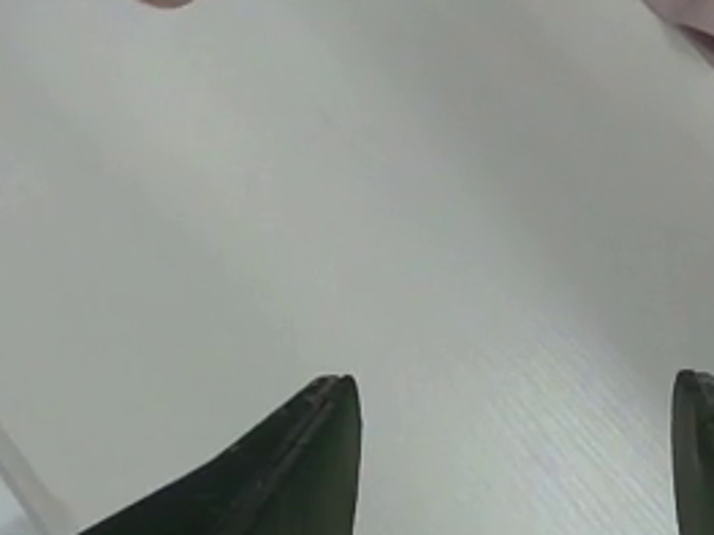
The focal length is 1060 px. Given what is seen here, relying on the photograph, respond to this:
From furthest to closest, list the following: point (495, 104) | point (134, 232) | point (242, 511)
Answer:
point (495, 104)
point (134, 232)
point (242, 511)

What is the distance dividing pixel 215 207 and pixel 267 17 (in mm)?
99

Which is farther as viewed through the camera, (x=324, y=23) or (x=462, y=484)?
(x=324, y=23)

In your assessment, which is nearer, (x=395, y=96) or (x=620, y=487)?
(x=620, y=487)

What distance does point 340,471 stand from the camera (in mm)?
135

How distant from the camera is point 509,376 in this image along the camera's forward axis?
464 mm

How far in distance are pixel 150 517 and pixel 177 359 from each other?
0.365m

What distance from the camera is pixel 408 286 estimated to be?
18.65 inches

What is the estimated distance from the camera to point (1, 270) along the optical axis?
464mm

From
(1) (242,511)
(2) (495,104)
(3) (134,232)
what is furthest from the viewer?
(2) (495,104)

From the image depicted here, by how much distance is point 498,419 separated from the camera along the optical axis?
18.00 inches

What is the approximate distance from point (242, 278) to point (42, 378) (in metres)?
0.090

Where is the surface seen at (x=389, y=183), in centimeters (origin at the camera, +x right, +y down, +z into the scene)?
(1.6, -3.9, 48.9)

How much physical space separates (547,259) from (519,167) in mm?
47

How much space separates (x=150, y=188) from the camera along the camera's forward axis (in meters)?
0.480

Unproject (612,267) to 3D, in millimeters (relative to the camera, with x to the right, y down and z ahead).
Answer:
(119, 0, 483)

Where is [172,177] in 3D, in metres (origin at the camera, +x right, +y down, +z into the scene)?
(-0.080, -0.040, 0.482)

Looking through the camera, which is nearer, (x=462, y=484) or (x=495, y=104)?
(x=462, y=484)

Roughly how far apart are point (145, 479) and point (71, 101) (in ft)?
0.560

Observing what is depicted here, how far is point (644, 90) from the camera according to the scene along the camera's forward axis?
0.514 meters

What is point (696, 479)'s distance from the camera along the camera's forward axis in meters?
0.125

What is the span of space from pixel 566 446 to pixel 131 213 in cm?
21.4

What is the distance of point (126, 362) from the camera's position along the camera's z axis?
17.91 inches
